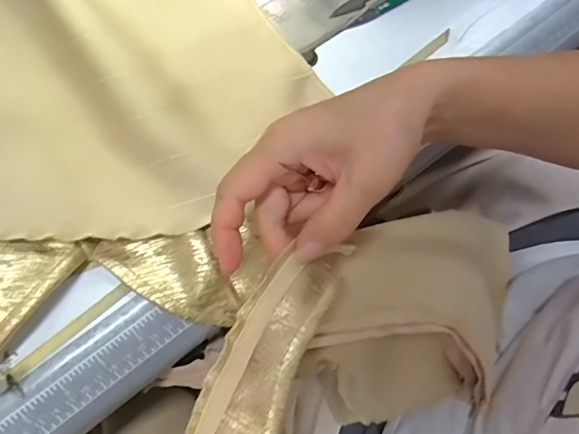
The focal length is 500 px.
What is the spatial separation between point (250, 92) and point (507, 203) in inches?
12.43

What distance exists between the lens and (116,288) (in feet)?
1.056

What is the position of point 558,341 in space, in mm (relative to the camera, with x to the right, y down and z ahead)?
(167, 76, 313)

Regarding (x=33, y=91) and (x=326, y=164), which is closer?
(x=326, y=164)

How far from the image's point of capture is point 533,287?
0.400 m

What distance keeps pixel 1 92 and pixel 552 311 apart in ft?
1.357

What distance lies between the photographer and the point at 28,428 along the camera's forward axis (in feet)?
1.002

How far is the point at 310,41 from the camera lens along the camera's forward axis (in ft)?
1.232

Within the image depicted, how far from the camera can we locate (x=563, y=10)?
39.8cm

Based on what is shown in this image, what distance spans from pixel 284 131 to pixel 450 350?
0.588 feet

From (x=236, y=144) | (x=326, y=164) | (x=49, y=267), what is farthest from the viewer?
(x=236, y=144)

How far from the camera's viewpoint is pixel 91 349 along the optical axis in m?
0.314

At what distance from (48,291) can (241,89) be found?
18.2 centimetres

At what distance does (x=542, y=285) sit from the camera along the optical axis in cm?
39.8

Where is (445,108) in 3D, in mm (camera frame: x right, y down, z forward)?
(82, -58, 259)

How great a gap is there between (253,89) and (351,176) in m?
0.144

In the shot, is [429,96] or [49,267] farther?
[49,267]

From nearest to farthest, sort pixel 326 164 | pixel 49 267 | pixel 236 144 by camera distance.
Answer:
pixel 326 164, pixel 49 267, pixel 236 144

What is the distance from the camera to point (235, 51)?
1.188ft

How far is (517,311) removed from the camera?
385mm

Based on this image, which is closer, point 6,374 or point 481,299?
point 6,374

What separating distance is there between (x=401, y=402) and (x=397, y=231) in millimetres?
115

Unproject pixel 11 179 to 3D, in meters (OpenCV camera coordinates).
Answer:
(-0.172, -0.024, 0.307)
